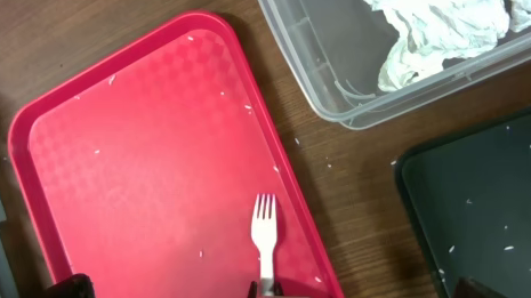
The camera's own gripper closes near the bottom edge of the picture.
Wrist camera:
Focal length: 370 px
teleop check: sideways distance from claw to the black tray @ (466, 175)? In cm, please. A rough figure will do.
About 17 centimeters right, I think.
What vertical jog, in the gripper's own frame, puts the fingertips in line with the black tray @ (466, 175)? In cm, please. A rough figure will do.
Shift 8 centimeters down.
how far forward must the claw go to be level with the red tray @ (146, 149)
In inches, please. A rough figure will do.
Something like 11 inches.
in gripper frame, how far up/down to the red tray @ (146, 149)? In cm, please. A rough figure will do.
Go 8 centimeters down.
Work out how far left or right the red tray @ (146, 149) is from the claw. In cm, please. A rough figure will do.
Around 13 centimeters left.
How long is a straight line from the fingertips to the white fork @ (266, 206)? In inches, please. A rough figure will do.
Roughly 10 inches.
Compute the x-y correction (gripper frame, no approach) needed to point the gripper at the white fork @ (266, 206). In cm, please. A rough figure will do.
You'd move 1 centimeter left and 12 centimeters down.
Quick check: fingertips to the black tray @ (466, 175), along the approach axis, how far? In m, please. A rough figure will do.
Close to 0.21 meters.
